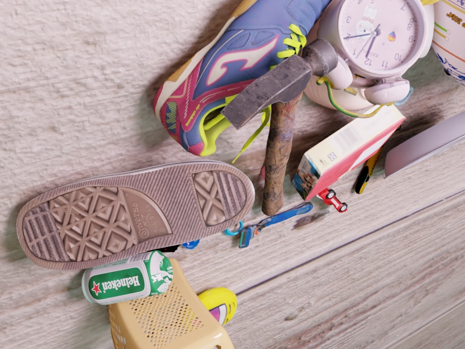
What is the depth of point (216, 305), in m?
0.753
